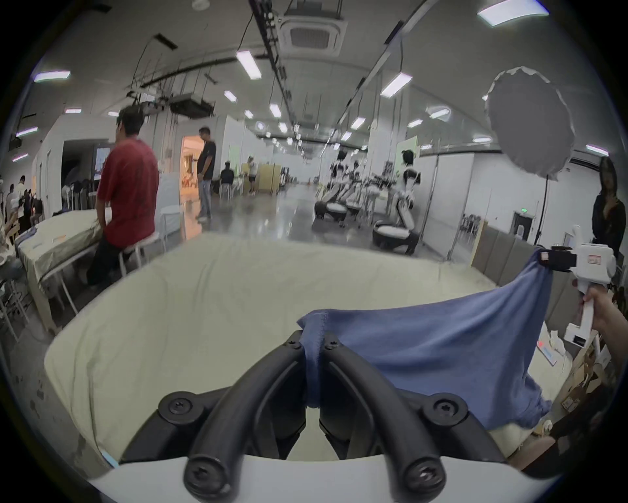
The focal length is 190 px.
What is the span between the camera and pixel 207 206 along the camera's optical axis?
2.884 m

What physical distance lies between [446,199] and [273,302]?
336.8 centimetres

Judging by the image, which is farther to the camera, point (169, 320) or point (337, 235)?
point (337, 235)

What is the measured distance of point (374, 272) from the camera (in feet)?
2.762

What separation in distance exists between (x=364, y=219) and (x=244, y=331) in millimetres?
4852

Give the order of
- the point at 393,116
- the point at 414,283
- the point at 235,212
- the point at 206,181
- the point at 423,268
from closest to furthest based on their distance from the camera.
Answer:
the point at 414,283 → the point at 423,268 → the point at 206,181 → the point at 235,212 → the point at 393,116

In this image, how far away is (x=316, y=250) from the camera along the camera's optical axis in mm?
1017

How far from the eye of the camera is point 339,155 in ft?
12.277

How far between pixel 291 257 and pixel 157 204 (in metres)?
2.111

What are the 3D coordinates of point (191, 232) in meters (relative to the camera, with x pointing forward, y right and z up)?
(2.391, -1.833, 0.295)

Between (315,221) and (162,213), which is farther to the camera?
(315,221)

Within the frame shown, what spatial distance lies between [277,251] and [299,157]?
296.55 inches

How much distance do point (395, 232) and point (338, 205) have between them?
1860 mm

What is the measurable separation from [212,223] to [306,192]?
4897 millimetres

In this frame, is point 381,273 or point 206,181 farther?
point 206,181

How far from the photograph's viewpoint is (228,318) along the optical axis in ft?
1.474

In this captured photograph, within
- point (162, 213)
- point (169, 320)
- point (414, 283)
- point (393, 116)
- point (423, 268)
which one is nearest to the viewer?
point (169, 320)

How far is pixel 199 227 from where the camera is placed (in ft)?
8.761

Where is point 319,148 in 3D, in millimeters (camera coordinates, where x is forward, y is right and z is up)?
(7237, 235, 4466)

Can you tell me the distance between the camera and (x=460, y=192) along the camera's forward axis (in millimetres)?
2242

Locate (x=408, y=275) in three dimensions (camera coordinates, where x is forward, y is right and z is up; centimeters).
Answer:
(86.9, 48.3, -11.7)

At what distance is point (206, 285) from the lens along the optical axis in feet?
1.851

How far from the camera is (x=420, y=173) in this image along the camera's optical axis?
2.322 m
